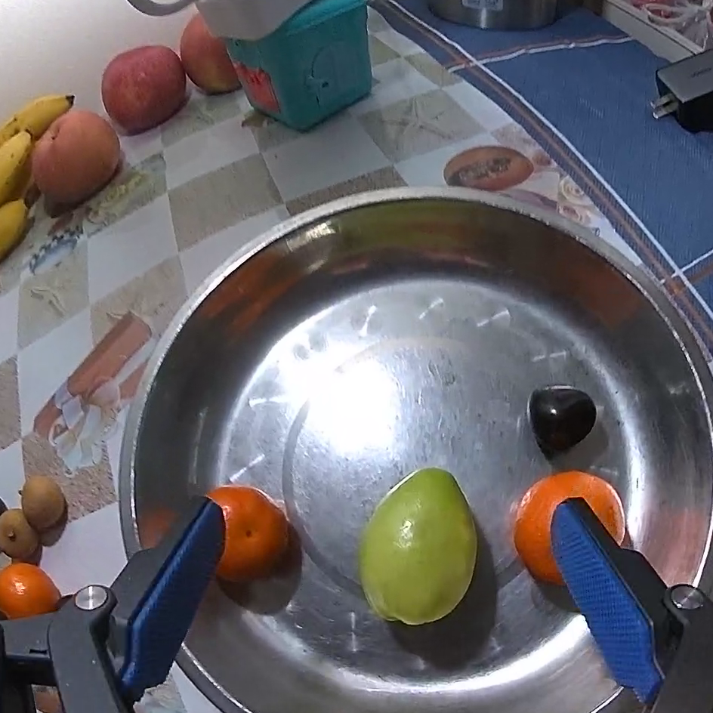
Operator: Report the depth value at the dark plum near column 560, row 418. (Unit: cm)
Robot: 16.3 cm
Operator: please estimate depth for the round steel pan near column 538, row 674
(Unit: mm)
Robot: 141 mm
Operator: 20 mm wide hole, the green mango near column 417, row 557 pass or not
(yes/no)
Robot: No
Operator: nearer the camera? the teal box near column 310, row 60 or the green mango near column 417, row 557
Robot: The green mango
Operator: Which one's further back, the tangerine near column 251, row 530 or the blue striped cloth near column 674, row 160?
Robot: The blue striped cloth
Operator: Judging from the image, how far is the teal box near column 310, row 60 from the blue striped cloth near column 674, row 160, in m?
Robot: 0.240 m
